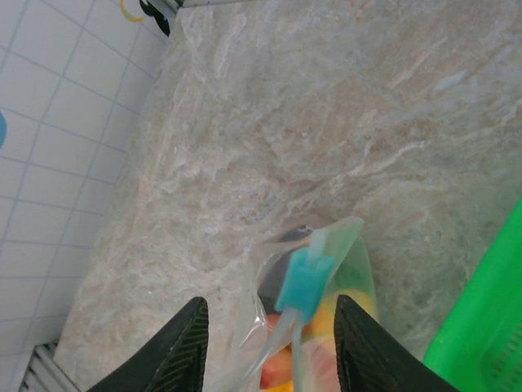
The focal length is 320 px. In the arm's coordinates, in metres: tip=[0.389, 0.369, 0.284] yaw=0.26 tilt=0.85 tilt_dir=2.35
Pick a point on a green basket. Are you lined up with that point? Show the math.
Green basket: pixel (468, 367)
Going straight down, the gripper lands at: (402, 289)
Offset right in the image: about 0.049 m
Offset up in the image: about -0.062 m
Image right, in the arm's axes = (cos(yaw), sin(yaw)) = (cos(0.26), sin(0.26)) = (0.966, 0.257)
Image up, in the arm's axes = (-sin(yaw), cos(yaw)) = (-0.257, 0.966)
Move = offset right * image right + offset up * image up = 0.049 * (0.966, 0.257) + (-0.062) * (-0.257, 0.966) = (0.063, -0.047) m
Target = tip + move = (0.389, 0.369) + (0.063, -0.047) = (0.452, 0.322) m
Length of the move = sqrt(0.063^2 + (-0.047)^2) = 0.079 m
Lined up (within 0.02 m)? 0.079 >= 0.02, so no
